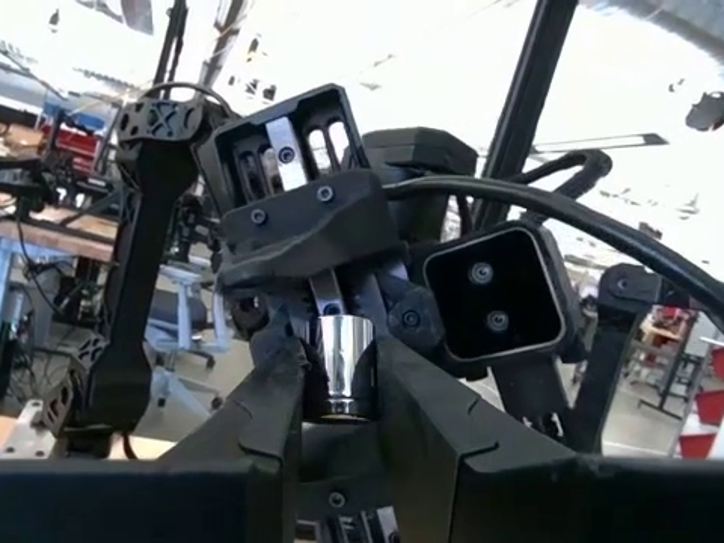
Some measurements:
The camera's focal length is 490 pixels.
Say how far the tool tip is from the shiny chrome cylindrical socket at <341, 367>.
0.9 cm

